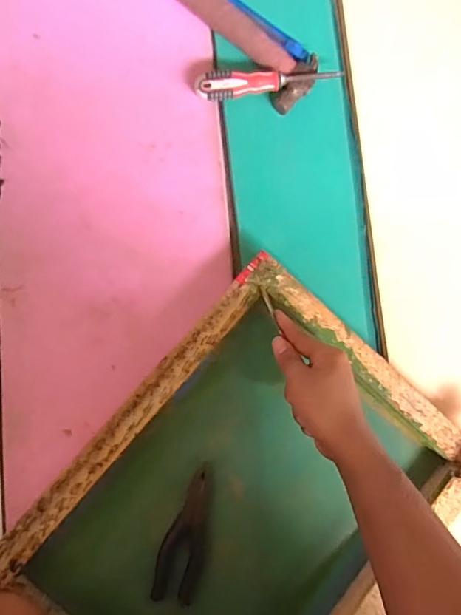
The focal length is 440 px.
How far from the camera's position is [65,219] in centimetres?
51.0

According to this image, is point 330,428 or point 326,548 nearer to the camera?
point 330,428

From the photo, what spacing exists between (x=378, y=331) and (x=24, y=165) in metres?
0.470

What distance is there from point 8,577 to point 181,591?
0.178 metres

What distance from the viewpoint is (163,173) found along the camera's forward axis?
53.2cm

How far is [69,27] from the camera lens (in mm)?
531

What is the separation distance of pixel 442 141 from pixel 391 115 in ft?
0.330

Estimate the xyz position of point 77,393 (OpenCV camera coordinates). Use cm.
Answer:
(-17.3, 9.7, 49.5)

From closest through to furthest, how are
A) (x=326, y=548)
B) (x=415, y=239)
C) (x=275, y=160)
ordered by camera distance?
(x=326, y=548) < (x=275, y=160) < (x=415, y=239)

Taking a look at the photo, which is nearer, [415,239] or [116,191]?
[116,191]

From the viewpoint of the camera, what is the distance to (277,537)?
50.7 cm

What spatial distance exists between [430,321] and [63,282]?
1.872 ft

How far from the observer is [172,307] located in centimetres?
52.7

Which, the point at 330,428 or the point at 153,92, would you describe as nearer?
the point at 330,428

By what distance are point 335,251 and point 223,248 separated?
0.475 ft

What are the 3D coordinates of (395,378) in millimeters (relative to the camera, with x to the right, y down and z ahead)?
(193, 83, 512)

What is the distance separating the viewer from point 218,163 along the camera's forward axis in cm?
54.3

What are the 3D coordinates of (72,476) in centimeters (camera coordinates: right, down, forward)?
(-16.5, 17.6, 45.6)

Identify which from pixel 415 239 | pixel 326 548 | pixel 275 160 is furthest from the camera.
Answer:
pixel 415 239

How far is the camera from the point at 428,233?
28.18 inches

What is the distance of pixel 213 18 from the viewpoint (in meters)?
0.539

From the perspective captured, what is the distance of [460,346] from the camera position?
676 millimetres

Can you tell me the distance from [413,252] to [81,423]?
1.915ft
